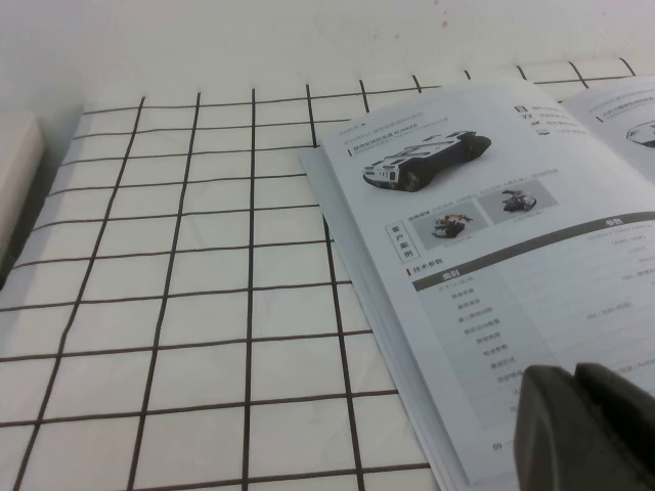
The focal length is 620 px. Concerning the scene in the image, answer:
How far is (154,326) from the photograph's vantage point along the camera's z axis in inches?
13.70

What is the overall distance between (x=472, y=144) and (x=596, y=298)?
0.514 ft

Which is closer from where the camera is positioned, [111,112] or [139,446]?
[139,446]

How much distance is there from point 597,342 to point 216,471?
0.188 meters

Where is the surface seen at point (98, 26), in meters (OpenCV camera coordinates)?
(-0.191, -0.194, 0.529)

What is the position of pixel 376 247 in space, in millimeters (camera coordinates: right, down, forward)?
(32, -4, 381)

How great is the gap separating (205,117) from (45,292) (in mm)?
229

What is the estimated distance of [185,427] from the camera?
0.971 ft

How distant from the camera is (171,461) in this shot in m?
0.282

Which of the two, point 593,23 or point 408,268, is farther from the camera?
point 593,23

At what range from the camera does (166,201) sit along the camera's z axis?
446mm

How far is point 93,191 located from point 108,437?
0.223 m

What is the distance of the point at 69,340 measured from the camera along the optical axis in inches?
13.55

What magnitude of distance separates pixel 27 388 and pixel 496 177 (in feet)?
0.993

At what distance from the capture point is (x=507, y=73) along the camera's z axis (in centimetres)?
57.9

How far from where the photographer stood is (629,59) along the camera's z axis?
23.13 inches

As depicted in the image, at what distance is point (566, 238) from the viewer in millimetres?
352

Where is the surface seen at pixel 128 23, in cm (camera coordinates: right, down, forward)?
(-16.6, -19.7, 53.0)

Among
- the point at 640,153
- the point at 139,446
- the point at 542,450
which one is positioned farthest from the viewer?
the point at 640,153

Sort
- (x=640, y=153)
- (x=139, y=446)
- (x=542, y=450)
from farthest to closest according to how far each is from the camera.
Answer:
(x=640, y=153) → (x=139, y=446) → (x=542, y=450)

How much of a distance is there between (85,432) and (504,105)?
36.8 centimetres

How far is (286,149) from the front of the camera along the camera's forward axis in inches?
19.44

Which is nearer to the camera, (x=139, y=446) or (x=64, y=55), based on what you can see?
(x=139, y=446)
